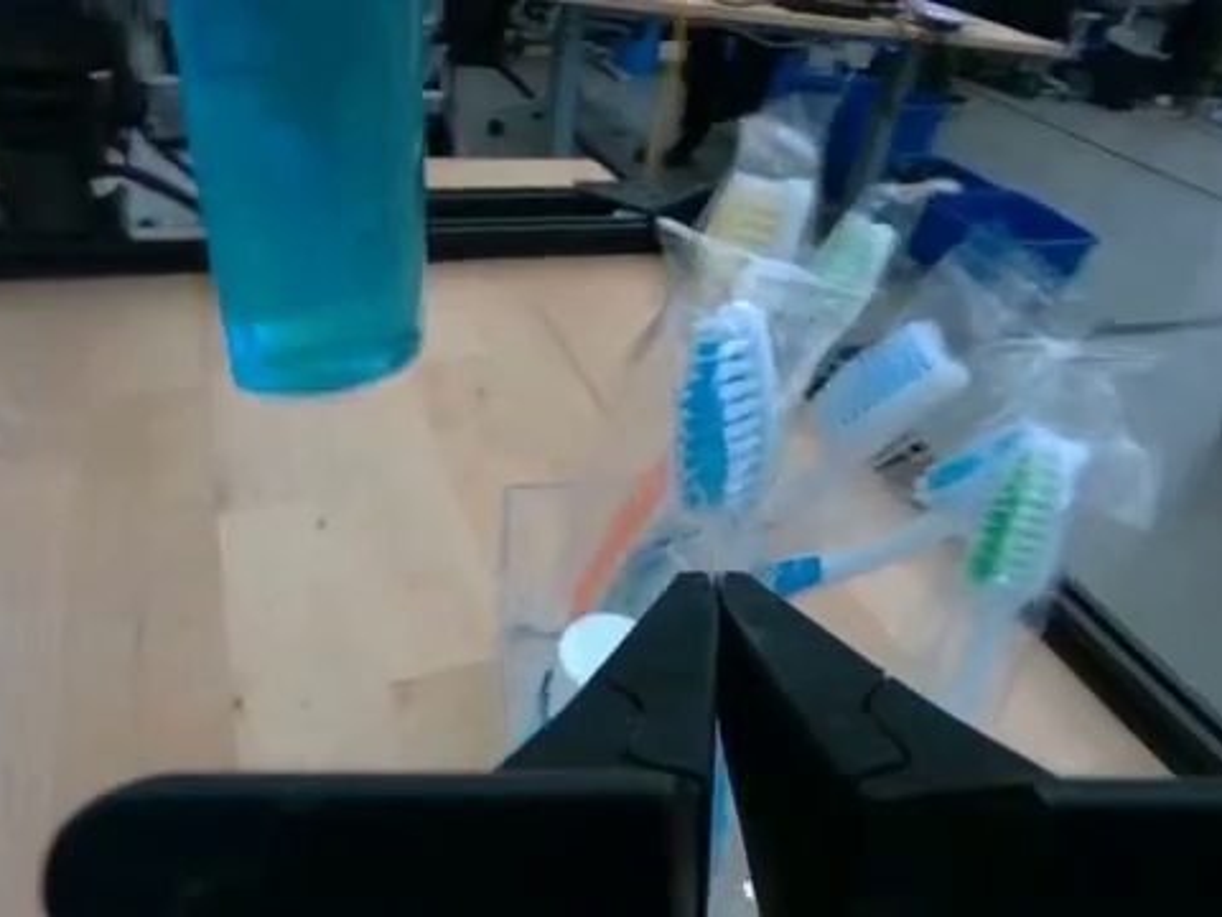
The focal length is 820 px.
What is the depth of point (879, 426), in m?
0.15
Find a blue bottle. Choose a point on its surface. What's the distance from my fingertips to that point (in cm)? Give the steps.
Where the fingertips would meet: pixel (710, 601), depth ≈ 10.9 cm
Blue bottle: pixel (301, 67), depth ≈ 10.9 cm
Forward = object depth − fingertip depth = 10.9 − 10.9 = 0.0 cm
Right of the fingertips ≈ -5.4 cm
Down from the fingertips ≈ -7.1 cm
Total distance = √(forward² + right² + down²) = √(0.0² + (-5.4)² + (-7.1)²) = 8.9 cm
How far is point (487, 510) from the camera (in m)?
0.35
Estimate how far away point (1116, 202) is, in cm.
389.2
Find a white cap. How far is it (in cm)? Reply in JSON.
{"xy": [584, 635], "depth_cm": 17.8}
